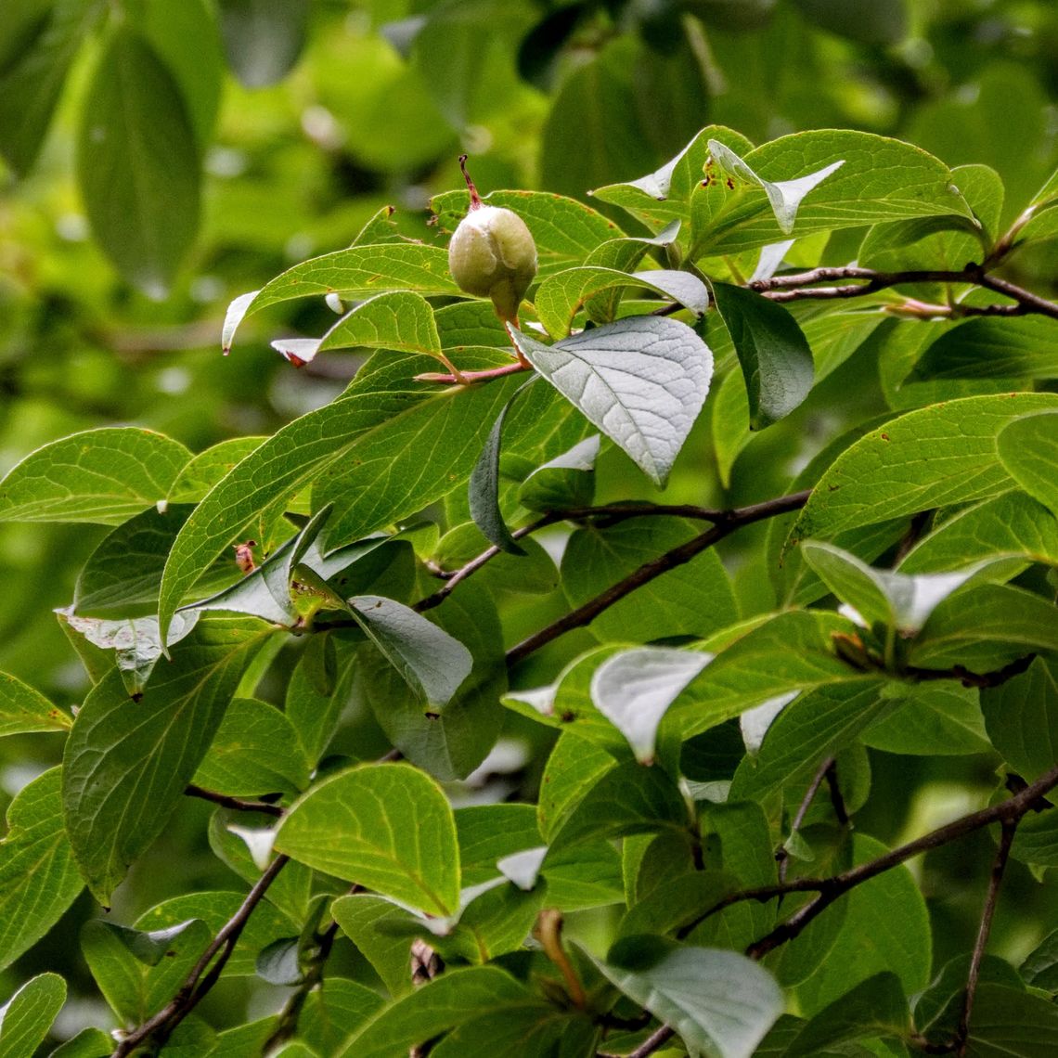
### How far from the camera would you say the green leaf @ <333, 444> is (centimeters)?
about 36.8 centimeters

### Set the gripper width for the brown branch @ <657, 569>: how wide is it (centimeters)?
about 0.4 centimeters

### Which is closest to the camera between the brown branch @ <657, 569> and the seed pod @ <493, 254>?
the seed pod

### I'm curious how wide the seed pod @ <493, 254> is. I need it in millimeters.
about 16 millimeters

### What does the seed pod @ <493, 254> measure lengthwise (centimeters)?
about 3.0 centimeters

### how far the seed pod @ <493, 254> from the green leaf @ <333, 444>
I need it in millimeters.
about 46 millimeters

